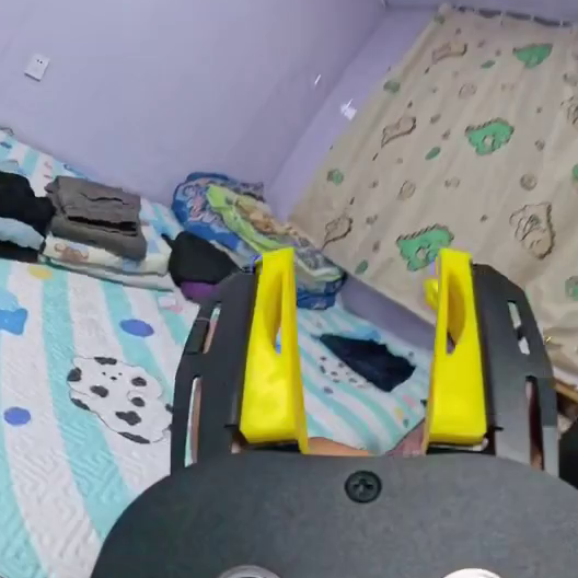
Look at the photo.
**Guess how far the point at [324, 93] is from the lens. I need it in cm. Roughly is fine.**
roughly 253 centimeters

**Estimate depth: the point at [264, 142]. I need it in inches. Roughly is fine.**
roughly 98 inches

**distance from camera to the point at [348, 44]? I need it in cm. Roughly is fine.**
roughly 231 centimeters

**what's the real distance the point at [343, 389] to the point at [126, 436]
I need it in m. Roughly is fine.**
roughly 0.85 meters

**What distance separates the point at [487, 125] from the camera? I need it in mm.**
roughly 1538 millimeters

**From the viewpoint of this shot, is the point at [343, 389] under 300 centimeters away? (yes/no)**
yes

